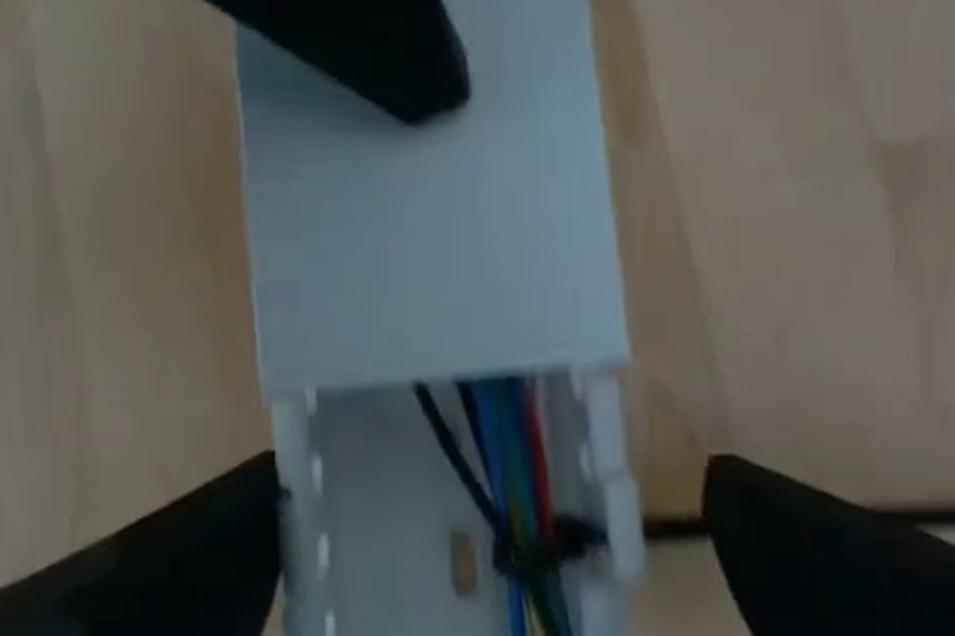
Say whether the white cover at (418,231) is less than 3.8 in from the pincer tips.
yes

